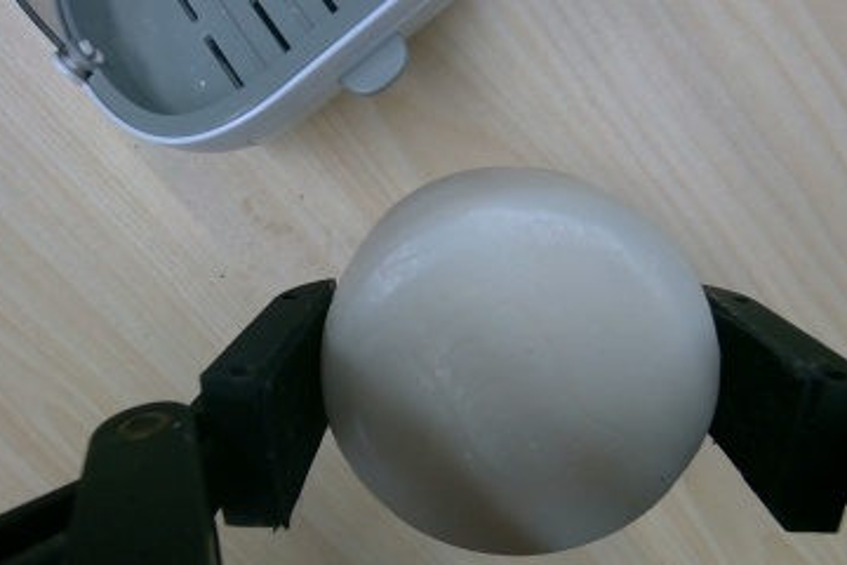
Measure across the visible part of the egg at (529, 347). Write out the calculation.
True size ≈ 6.0 cm
Endpoints: (403, 516), (630, 213)
Size in pixels = √((630 − 403)² + (516 − 213)²) = 379 px
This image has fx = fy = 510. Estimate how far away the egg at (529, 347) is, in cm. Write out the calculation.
Depth = focal length × true size ÷ size in pixels = 510 × 6.0 ÷ 379 = 8.1 cm
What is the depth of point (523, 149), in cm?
18.5
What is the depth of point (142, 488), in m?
0.053
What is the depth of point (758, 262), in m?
0.196
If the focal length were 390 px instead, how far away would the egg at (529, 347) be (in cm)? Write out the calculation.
Depth = focal length × true size ÷ size in pixels = 390 × 6.0 ÷ 379 = 6.2 cm
